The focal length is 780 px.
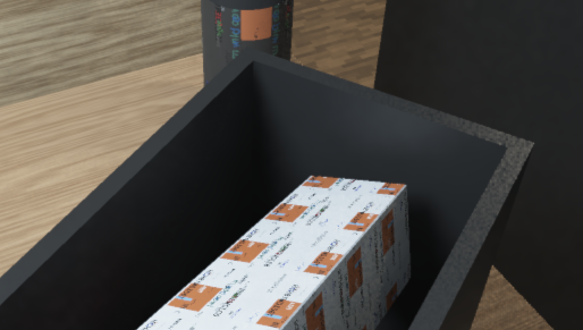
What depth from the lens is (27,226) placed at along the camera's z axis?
2.318 feet

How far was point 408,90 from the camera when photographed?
3.463ft

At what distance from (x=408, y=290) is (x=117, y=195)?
25.7cm

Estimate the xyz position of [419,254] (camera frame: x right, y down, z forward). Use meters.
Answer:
(0.091, 0.064, 0.564)

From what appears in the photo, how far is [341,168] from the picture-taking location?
0.551m

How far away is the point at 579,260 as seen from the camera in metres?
0.858

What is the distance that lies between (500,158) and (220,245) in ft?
0.731

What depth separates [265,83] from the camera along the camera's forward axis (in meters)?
0.539

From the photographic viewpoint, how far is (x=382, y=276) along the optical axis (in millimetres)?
475

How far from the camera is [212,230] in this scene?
57.1 cm

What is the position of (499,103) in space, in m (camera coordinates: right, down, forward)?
(0.233, -0.068, 0.901)

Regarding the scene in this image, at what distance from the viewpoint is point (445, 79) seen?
0.978 m

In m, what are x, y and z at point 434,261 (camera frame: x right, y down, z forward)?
(0.102, 0.069, 0.560)

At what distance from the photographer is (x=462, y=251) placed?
16.15 inches
